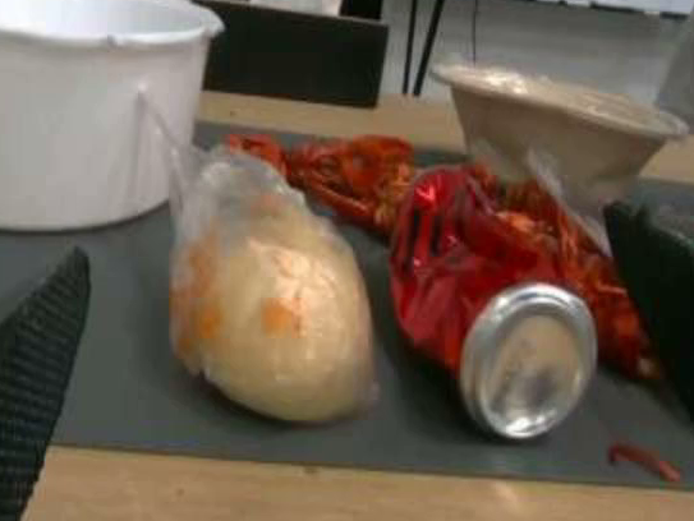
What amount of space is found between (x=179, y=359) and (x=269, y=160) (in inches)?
7.13

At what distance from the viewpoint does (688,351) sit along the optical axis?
0.334ft

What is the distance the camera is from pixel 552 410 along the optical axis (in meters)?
0.264

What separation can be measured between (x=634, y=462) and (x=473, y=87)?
0.281 meters

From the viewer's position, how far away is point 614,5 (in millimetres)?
2460

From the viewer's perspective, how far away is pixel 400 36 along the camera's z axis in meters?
2.522

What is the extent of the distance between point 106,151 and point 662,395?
1.001 ft

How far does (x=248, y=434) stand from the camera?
0.245m

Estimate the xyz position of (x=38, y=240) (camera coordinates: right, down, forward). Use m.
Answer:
(-0.173, -0.008, 0.335)

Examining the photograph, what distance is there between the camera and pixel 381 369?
0.973ft

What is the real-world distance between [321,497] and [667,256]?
15.2 cm

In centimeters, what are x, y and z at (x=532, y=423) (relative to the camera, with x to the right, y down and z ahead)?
(7.4, 4.9, 26.4)

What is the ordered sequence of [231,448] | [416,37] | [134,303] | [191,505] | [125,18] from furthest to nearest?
[416,37], [125,18], [134,303], [231,448], [191,505]

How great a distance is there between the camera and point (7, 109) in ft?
0.994

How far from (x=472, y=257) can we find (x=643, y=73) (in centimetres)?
275.7

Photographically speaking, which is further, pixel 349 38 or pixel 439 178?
pixel 349 38

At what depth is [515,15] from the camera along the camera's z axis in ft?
8.436

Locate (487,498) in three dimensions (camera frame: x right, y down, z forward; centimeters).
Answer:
(5.1, 6.6, 24.4)

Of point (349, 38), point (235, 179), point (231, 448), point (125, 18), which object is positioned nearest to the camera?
point (231, 448)

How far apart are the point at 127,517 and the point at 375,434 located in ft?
0.329

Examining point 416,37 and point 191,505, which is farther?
point 416,37

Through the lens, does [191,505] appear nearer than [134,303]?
Yes

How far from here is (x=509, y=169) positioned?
52.7 centimetres
